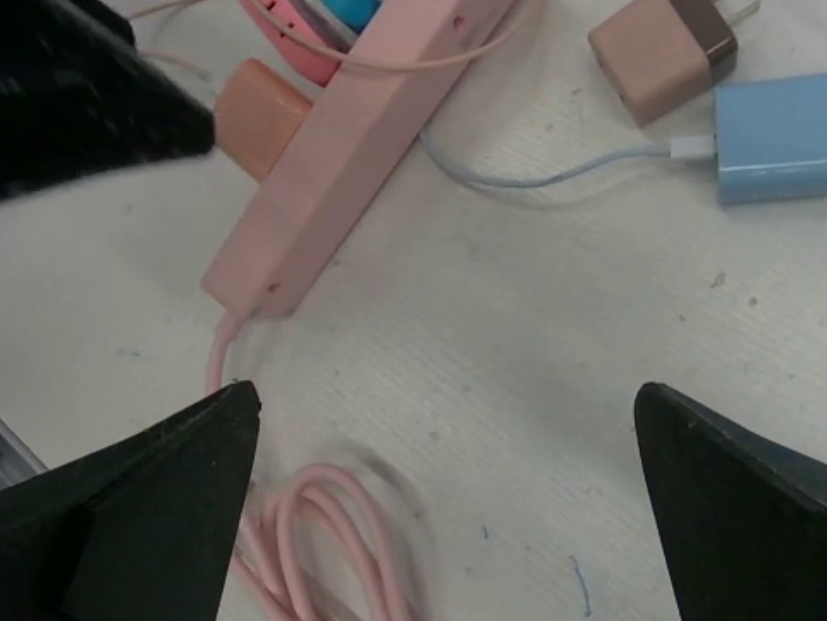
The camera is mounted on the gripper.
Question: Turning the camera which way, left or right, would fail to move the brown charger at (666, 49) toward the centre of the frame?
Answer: left

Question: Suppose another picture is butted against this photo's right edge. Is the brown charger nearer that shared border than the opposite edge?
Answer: yes

